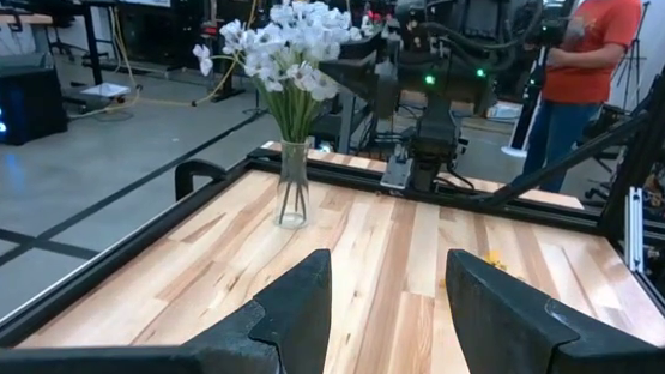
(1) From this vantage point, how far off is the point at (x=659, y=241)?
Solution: 0.683 metres
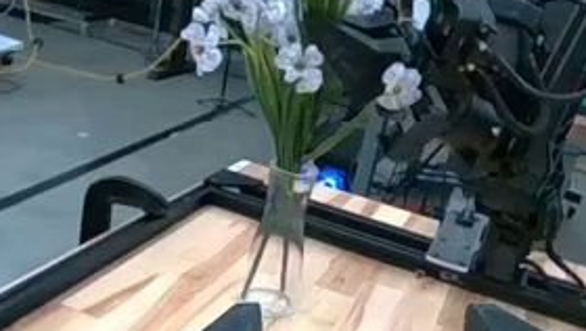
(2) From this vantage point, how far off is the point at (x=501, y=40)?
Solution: 0.572 metres
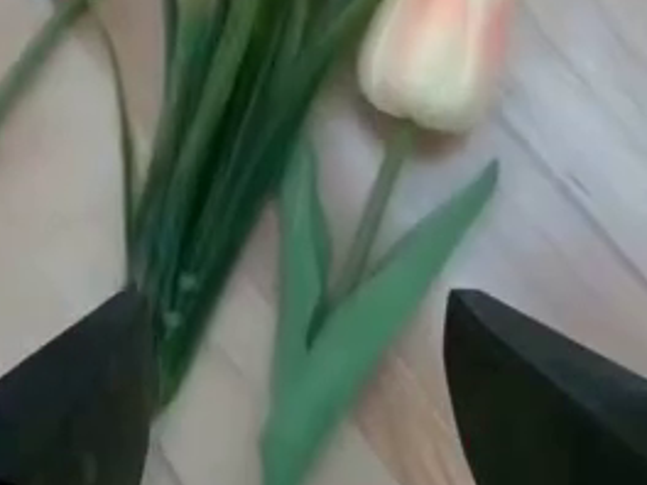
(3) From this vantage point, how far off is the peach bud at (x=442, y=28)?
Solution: 0.189 metres
